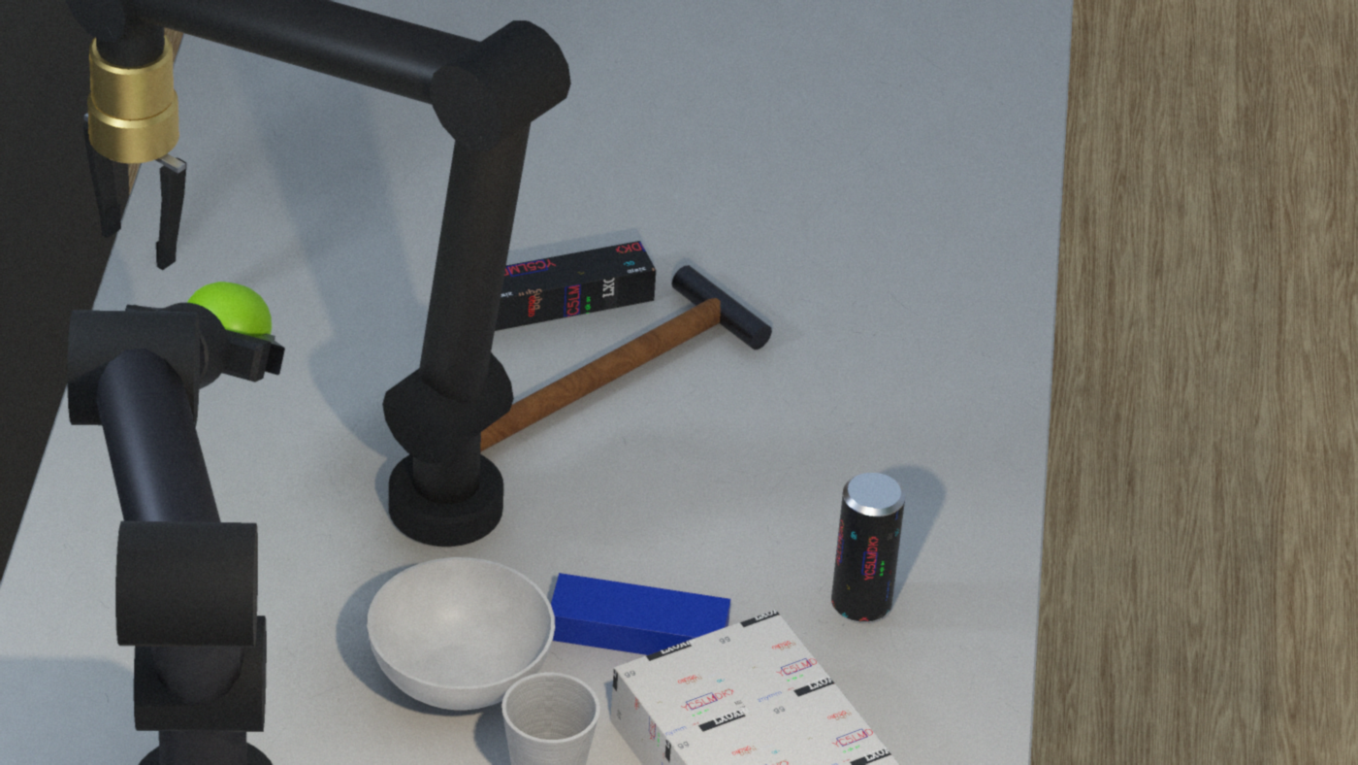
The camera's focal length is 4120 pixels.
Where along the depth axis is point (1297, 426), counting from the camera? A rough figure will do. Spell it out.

Four hundred eighty-five centimetres

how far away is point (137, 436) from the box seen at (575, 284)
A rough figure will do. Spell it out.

Seventy-five centimetres

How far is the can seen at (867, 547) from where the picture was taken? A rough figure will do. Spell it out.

Three hundred forty-eight centimetres

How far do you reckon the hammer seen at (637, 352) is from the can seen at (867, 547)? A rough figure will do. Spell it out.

Thirty-eight centimetres

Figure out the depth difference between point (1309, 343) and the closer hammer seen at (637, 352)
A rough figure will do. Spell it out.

One hundred twenty centimetres

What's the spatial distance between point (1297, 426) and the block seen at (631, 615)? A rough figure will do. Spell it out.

One hundred fifty-six centimetres

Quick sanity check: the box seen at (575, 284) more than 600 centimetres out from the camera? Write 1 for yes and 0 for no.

0

